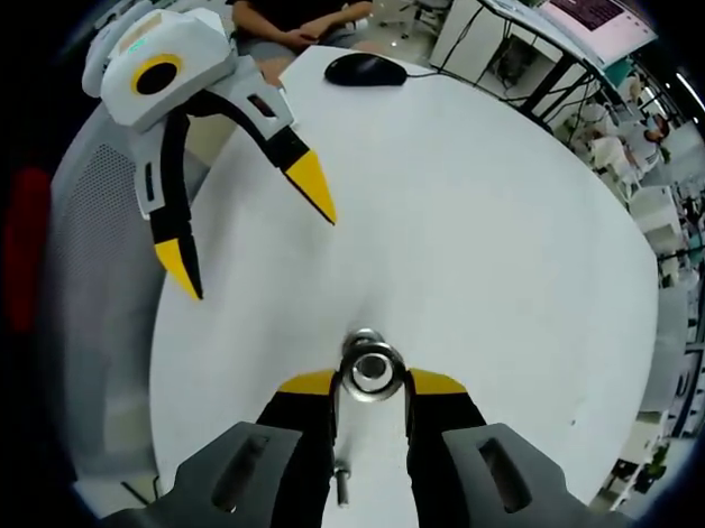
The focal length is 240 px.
What's the extra depth of pixel (201, 415) beyond pixel (296, 385)?
Answer:
around 0.09 m
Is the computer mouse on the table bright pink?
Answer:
No, the mouse is black.
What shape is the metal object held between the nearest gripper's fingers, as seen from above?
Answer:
Round, like a ring
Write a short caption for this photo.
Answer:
Robot grippers working over a white table
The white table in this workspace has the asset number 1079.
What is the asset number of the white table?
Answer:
The white table's asset number is 1079.
Tell me the distance from the viewpoint to pixel (470, 238).
Answer:
around 0.22 m
The point at (372, 370) and pixel (202, 225): which of them is farther from the lens?
Answer:
pixel (202, 225)
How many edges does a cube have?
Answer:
Twelve edges
For this image, determine the depth of pixel (533, 299).
Answer:
around 0.21 m
